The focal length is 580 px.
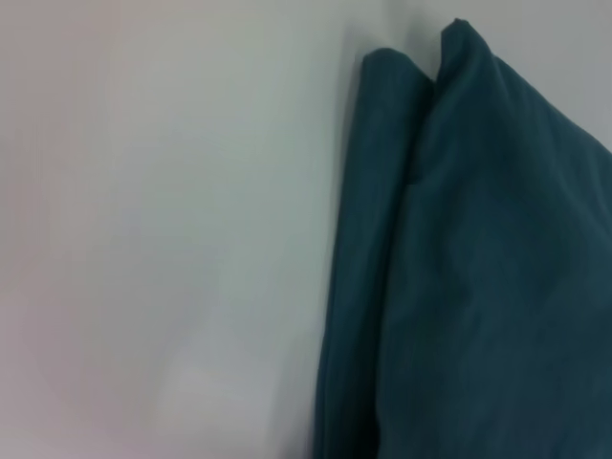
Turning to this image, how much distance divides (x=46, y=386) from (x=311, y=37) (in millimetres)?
150

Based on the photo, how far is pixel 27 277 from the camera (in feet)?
0.51

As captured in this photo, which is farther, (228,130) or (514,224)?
(514,224)

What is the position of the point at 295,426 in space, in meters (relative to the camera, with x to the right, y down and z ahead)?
(-0.002, 0.066, 0.199)

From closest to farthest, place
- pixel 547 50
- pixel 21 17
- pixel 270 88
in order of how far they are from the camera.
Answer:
1. pixel 21 17
2. pixel 270 88
3. pixel 547 50

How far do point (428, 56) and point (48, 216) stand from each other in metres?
0.17

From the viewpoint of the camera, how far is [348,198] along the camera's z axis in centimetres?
22.1

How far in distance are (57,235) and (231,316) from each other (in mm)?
59

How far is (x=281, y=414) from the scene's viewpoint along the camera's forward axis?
19.7 centimetres

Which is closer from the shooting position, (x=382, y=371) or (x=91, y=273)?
(x=91, y=273)

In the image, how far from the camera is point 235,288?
0.19 meters

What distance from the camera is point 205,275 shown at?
0.18 m

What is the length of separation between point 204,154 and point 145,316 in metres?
0.06

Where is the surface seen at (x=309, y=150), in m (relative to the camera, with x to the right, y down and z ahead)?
(0.004, -0.030, 0.214)

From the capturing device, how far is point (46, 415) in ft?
0.51

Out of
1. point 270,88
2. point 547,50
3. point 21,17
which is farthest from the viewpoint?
point 547,50

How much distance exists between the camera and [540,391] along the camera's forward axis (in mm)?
255

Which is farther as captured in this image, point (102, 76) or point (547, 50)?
point (547, 50)

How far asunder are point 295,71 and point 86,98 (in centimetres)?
7.7

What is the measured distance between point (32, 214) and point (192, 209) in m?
0.05

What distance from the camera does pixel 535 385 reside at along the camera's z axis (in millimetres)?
254

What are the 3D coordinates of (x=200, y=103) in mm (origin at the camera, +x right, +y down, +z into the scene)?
(-33, -42, 192)

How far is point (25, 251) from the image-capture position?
0.16 metres
